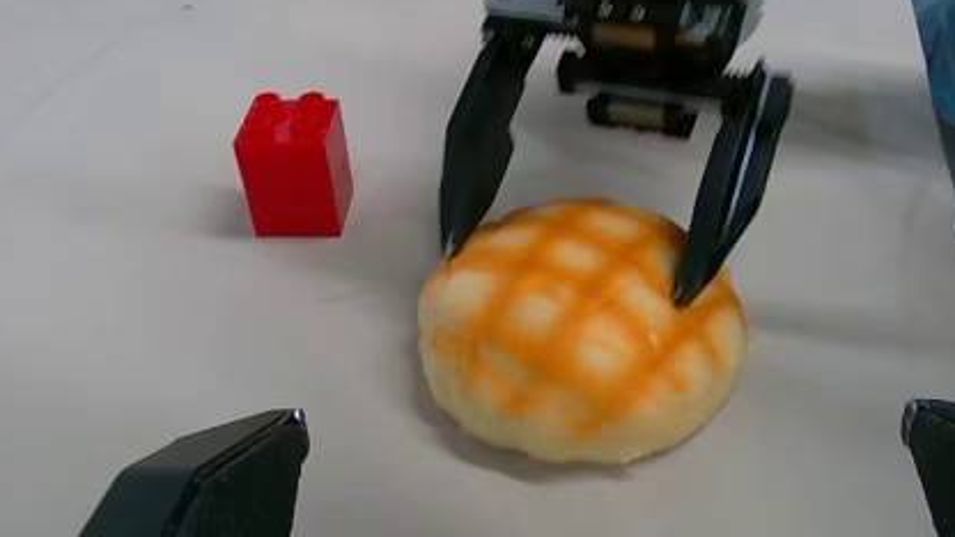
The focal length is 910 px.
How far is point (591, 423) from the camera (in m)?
0.23
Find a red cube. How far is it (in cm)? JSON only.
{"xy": [290, 150], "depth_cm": 29.0}
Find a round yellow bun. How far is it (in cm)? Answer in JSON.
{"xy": [561, 354], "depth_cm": 22.7}
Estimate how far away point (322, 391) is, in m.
0.27
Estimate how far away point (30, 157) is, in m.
0.36
